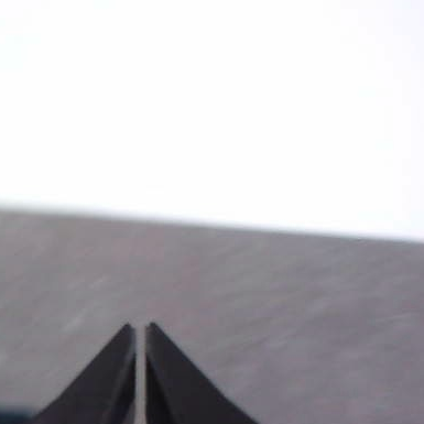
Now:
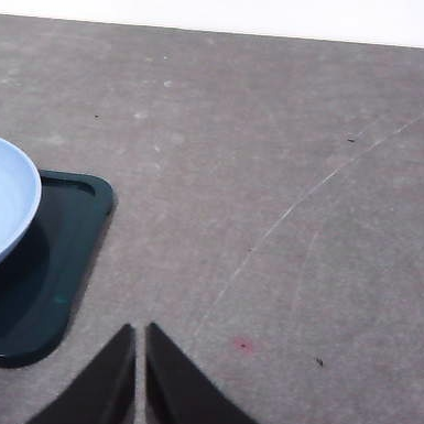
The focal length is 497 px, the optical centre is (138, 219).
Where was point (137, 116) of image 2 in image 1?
[73, 323]
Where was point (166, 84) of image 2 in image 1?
[99, 283]
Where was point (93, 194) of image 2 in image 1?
out of view
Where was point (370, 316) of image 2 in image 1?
out of view
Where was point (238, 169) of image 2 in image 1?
hidden
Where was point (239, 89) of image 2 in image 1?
[162, 287]
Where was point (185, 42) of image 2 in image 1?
[114, 232]
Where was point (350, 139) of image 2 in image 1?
[256, 342]
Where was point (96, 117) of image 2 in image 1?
[36, 326]
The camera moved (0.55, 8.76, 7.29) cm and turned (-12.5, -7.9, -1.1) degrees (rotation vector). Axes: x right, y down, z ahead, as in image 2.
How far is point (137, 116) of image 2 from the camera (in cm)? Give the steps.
Match in image 1: (73, 323)
Lens distortion: small
With the camera's turn undone = (73, 323) rotated by (12.5, 7.9, 1.1) degrees = (142, 212)
Parallax in y = 212 - 116 = 96 px
Pixels from centre = 212 - 219 = -7 px
Depth = (focal length · move down - pixels from centre · move ahead) / parallax = (497 · 8.76 - (-7) · 7.29) / 96 = (4353.72 - (-51.03)) / 96 = 4404.75 / 96 = 45.9 cm
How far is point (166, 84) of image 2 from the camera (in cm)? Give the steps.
Match in image 1: (99, 283)
Lens distortion: small
With the camera's turn undone = (99, 283) rotated by (12.5, 7.9, 1.1) degrees = (168, 174)
Parallax in y = 174 - 84 = 90 px
Pixels from centre = 174 - 219 = -45 px
Depth = (focal length · move down - pixels from centre · move ahead) / parallax = (497 · 8.76 - (-45) · 7.29) / 90 = (4353.72 - (-328.05)) / 90 = 4681.77 / 90 = 52.0 cm
